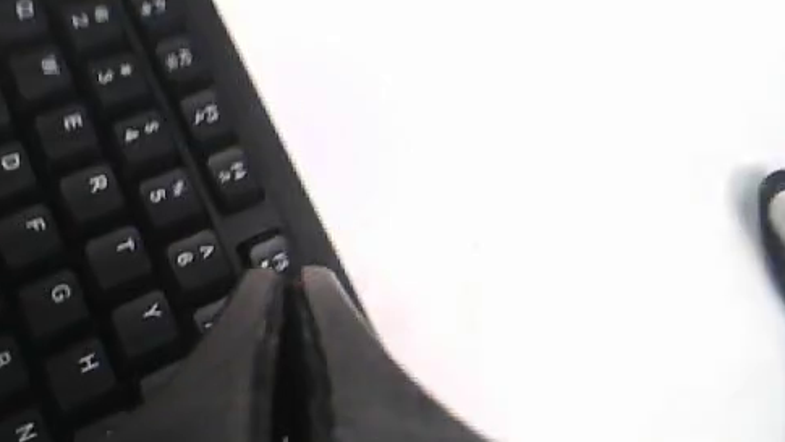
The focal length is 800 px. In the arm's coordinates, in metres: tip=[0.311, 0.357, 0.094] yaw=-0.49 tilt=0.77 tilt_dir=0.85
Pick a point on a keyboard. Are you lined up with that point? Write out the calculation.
Keyboard: pixel (25, 170)
Spot straight below the gripper: (182, 416)
Error right in the picture ≈ -0.049 m
Error up in the picture ≈ 0.059 m
Picture right, in the arm's axes = (cos(yaw), sin(yaw)) = (cos(-0.49), sin(-0.49)) = (0.882, -0.471)
Picture up, in the arm's axes = (-sin(yaw), cos(yaw)) = (0.471, 0.882)
Move = error right × picture right + error up × picture up = -0.049 × (0.882, -0.471) + 0.059 × (0.471, 0.882) = (-0.015, 0.075) m
Goal = tip + move = (0.311, 0.357) + (-0.015, 0.075) = (0.296, 0.432) m
Length of the move = √((-0.015)² + 0.075²) = 0.076 m
Lined up (within 0.02 m)? 0.076 ≥ 0.02, so no
